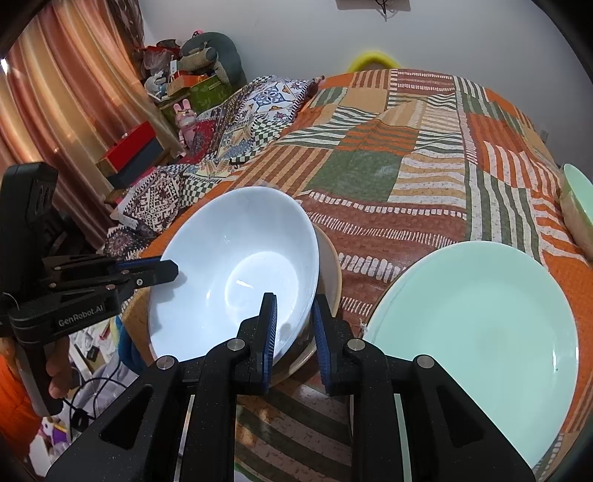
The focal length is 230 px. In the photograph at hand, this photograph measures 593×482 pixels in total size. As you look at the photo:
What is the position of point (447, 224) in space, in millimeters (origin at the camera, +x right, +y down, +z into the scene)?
(139, -20, 168)

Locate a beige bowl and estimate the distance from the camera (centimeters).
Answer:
(330,270), 15.2 centimeters

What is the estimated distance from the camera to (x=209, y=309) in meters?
0.178

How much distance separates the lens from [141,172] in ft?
2.620

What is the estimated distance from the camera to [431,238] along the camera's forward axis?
0.550 feet

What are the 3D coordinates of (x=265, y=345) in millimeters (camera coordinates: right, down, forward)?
(-9, 37, 80)

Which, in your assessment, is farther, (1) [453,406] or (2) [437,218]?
(2) [437,218]

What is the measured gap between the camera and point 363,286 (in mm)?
169

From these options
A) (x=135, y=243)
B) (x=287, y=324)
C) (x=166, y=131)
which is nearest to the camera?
(x=287, y=324)

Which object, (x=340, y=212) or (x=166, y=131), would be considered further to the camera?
(x=166, y=131)

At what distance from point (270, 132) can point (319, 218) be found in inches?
15.92

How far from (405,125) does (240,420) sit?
0.451 metres

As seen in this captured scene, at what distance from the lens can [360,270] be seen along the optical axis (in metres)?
0.178

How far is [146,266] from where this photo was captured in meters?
0.154

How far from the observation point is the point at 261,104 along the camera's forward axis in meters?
0.594

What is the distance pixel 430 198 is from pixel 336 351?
0.190 m

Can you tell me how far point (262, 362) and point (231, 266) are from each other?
0.131 m

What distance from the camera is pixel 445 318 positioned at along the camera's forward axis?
0.122 metres
